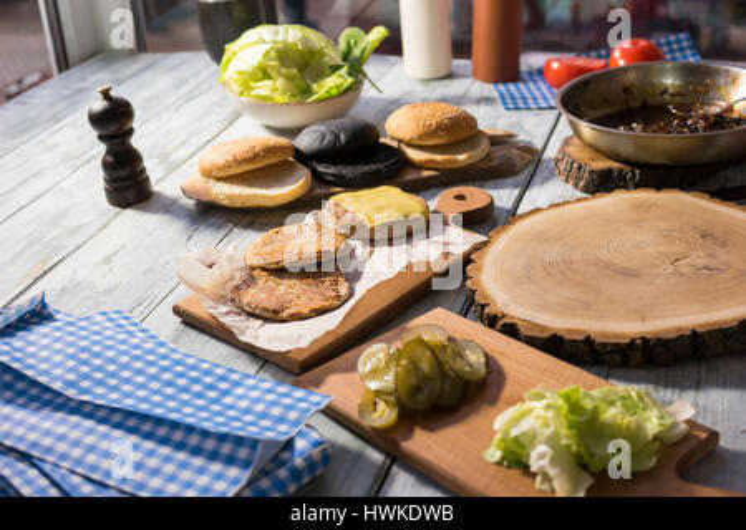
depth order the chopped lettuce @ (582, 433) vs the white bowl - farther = white bowl
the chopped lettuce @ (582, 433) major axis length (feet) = 0.5
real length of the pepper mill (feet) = 0.4
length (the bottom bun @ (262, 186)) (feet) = 0.3
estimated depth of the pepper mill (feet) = 4.4
